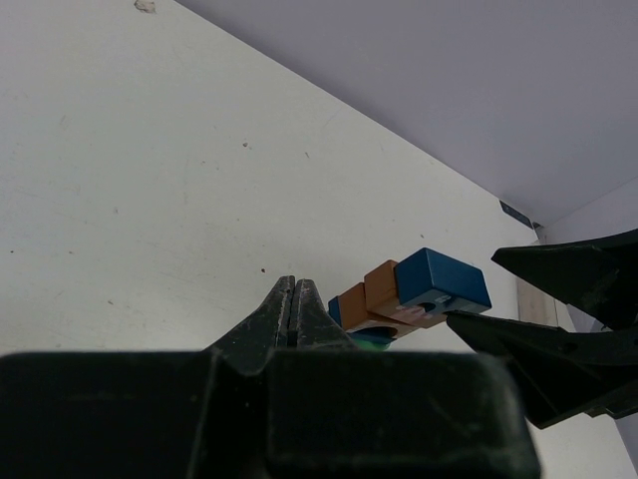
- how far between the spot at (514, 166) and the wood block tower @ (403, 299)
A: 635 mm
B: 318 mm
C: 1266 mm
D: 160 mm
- A
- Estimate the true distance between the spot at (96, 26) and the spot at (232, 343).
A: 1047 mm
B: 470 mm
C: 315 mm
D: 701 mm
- B
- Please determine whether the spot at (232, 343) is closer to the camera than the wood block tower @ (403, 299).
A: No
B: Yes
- B
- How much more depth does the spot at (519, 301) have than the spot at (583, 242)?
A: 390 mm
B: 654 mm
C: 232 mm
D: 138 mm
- A
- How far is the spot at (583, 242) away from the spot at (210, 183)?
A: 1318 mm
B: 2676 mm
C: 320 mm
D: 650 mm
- C
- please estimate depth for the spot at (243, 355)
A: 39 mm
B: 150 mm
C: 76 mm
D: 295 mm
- C
